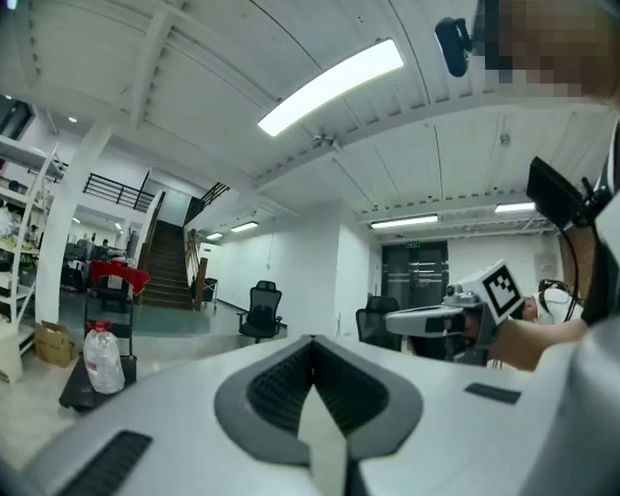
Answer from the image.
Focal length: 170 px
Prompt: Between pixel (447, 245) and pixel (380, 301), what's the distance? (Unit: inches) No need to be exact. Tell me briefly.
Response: Between pixel (447, 245) and pixel (380, 301), the distance is 149 inches.

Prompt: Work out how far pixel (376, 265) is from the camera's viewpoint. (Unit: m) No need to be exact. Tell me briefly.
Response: The z-distance from the camera to pixel (376, 265) is 4.67 metres.

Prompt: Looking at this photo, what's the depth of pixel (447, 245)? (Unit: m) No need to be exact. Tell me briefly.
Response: Pixel (447, 245) is at a depth of 3.89 metres.

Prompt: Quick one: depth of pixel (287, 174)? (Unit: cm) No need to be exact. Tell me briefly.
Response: The camera is separated from pixel (287, 174) by 229 centimetres.

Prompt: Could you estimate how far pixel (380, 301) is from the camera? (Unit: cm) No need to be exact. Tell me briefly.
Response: The camera sees pixel (380, 301) at a depth of 165 centimetres.

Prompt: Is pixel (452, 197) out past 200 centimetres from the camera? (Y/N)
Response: Y

